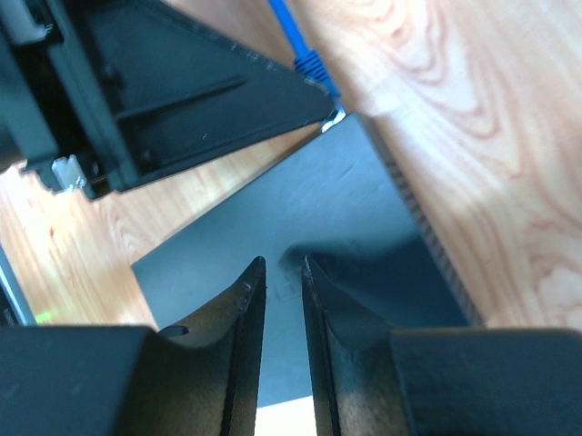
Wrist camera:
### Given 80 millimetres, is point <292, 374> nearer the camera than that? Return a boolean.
false

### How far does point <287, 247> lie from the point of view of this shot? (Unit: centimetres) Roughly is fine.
15 centimetres

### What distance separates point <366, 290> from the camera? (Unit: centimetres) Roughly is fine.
14 centimetres

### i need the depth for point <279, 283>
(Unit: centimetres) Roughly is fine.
16 centimetres

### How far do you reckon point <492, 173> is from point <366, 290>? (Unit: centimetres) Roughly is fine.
7 centimetres

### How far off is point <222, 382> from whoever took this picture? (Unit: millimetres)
52 millimetres

